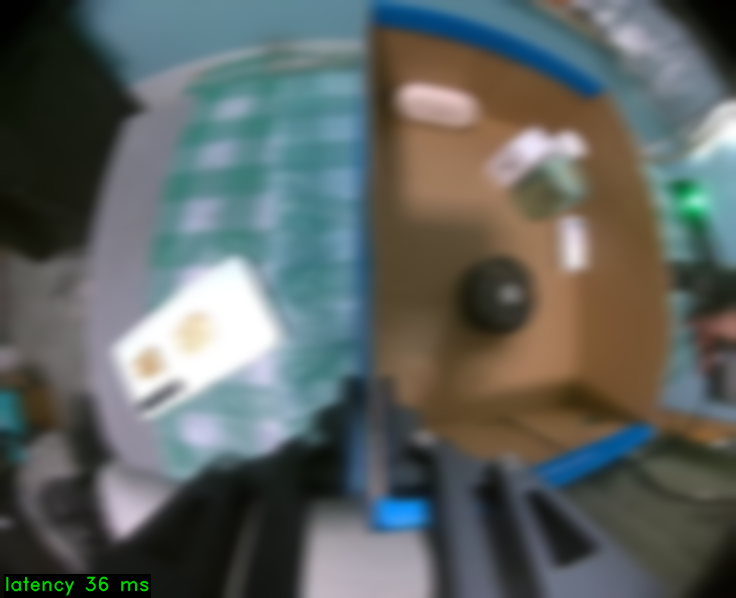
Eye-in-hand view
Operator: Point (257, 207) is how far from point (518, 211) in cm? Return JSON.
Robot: {"result_cm": 22.7}
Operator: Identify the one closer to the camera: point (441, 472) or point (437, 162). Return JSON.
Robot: {"result": "point (441, 472)"}
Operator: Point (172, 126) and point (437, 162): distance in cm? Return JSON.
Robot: {"result_cm": 27.1}
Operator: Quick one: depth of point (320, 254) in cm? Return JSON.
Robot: {"result_cm": 20.5}
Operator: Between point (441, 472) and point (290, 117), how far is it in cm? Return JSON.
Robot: {"result_cm": 27.5}
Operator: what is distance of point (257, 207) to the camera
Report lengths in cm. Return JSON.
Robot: {"result_cm": 20.1}
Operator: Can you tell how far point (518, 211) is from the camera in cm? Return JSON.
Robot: {"result_cm": 22.1}
